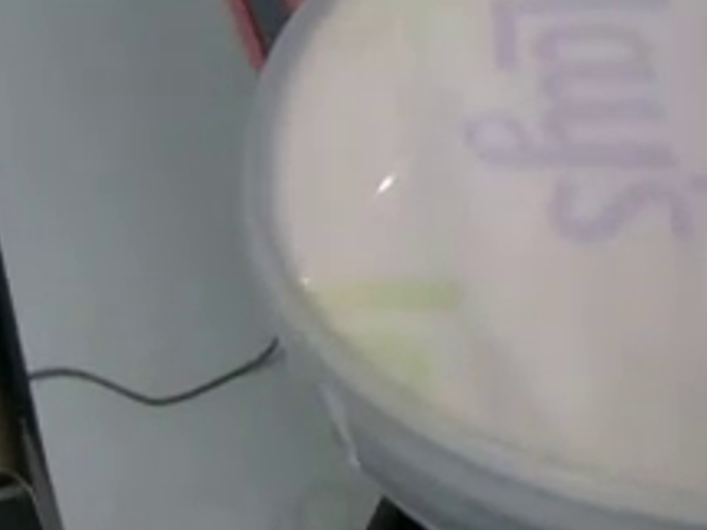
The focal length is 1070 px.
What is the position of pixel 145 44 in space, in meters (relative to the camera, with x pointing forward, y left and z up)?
(1.643, 0.281, 0.312)

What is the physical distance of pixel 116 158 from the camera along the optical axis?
1.548m

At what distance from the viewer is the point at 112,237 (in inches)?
58.36

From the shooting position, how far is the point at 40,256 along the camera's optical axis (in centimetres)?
149.2

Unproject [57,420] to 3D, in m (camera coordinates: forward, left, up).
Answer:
(1.395, 0.340, -0.188)

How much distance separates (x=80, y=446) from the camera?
1366 mm

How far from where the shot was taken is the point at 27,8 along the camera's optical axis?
172.8 centimetres

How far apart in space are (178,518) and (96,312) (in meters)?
0.293

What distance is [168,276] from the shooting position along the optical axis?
143.4 cm

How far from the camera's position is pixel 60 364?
1401 mm

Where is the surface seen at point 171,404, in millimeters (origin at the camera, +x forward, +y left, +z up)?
(1363, 207, -168)

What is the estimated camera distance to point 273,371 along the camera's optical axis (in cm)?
135.6

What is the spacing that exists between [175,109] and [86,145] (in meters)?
0.123

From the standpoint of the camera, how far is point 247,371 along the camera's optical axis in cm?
135.8
